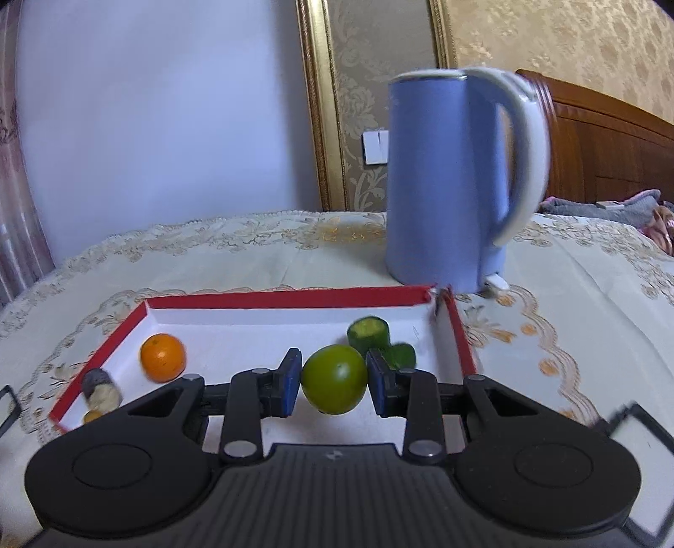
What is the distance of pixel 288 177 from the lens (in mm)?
908

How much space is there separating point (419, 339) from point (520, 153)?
182 millimetres

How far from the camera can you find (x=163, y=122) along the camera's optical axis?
0.804m

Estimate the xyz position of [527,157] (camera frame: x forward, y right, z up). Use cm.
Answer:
(20.7, 15.8, 10.0)

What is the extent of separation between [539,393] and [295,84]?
913 mm

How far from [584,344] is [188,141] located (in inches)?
41.31

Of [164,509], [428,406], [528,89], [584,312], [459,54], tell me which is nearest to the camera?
[164,509]

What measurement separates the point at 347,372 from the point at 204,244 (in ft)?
1.591

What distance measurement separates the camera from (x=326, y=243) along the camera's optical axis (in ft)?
1.564

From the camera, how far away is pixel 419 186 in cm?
29.0

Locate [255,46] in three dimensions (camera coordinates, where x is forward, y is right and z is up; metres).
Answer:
(0.713, -0.228, 0.688)

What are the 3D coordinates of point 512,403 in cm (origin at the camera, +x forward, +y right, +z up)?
(7.1, 4.9, -3.3)

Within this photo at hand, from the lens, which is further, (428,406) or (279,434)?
(279,434)

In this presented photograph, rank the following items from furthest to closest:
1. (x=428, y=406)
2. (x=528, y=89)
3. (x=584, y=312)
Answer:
1. (x=584, y=312)
2. (x=528, y=89)
3. (x=428, y=406)

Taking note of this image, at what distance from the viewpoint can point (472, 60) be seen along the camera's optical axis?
2.279 ft

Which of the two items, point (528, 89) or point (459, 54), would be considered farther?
point (459, 54)

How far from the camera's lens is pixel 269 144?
0.860m

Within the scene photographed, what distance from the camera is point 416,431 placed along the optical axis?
0.062 m

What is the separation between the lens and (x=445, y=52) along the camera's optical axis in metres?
0.645

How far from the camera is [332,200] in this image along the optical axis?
0.840 meters

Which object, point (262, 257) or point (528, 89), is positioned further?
point (262, 257)

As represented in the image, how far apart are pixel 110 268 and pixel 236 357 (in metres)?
0.443

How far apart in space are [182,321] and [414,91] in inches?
13.24
